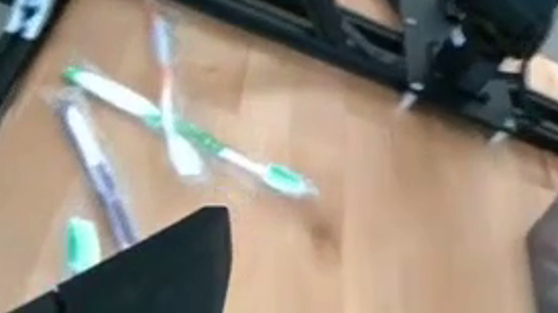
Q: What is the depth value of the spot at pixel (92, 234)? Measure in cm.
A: Roughly 40.6 centimetres from the viewpoint.
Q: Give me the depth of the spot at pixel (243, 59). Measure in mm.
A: Estimated at 573 millimetres.
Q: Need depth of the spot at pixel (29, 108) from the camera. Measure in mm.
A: 455 millimetres from the camera.
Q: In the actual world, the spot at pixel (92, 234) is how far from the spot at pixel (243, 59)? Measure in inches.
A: About 8.8 inches apart.
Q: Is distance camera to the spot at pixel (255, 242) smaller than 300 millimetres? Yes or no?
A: No
